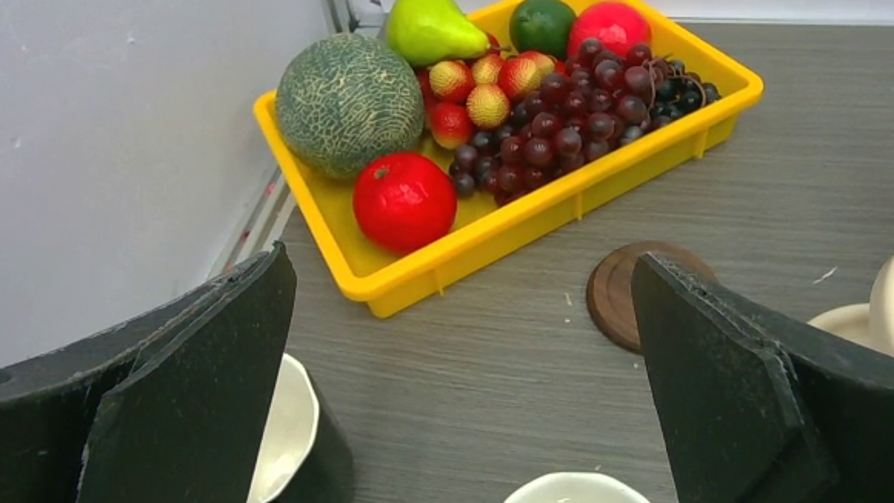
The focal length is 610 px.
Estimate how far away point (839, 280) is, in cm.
42.6
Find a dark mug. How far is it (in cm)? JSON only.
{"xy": [302, 486], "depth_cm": 28.1}
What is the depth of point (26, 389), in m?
0.07
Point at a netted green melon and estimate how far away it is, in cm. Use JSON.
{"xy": [350, 102], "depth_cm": 45.0}
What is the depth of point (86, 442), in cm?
6.8
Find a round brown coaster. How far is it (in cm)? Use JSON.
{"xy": [610, 282], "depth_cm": 43.0}
